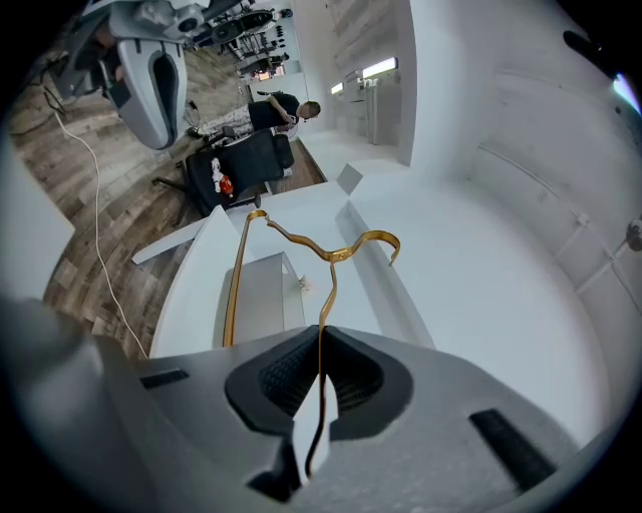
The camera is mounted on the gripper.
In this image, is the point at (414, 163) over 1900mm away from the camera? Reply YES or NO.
NO
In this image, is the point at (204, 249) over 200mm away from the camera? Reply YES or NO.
YES
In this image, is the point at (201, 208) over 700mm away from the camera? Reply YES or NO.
YES
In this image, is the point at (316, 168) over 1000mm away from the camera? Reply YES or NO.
YES
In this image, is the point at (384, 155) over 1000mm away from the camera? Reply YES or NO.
YES
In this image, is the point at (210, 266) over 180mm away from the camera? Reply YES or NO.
YES
